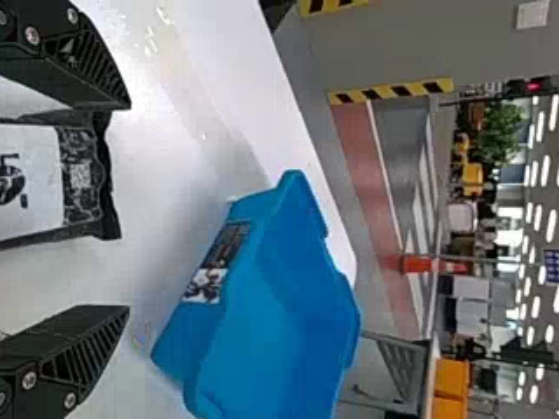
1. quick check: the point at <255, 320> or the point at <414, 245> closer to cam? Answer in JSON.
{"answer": "point at <255, 320>"}
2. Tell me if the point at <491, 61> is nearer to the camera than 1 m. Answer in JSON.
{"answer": false}
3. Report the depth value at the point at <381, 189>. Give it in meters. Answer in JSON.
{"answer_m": 4.09}
